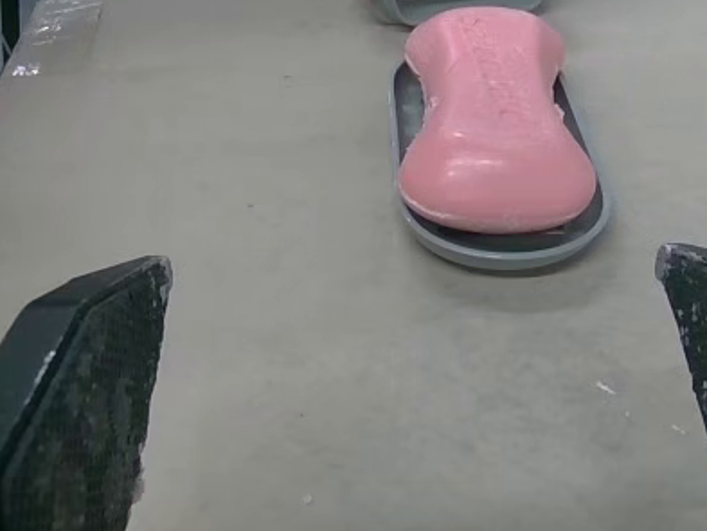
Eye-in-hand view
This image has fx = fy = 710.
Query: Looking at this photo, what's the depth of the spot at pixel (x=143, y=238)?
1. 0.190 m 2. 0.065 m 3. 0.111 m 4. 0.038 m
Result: 1
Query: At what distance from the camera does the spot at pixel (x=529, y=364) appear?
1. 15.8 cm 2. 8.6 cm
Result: 1
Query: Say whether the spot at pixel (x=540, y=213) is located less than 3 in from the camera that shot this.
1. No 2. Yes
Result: 1
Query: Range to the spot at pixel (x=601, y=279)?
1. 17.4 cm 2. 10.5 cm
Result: 1
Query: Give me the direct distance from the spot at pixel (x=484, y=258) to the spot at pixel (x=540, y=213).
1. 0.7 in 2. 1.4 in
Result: 1
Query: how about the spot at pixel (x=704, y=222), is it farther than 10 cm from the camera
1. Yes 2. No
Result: 1
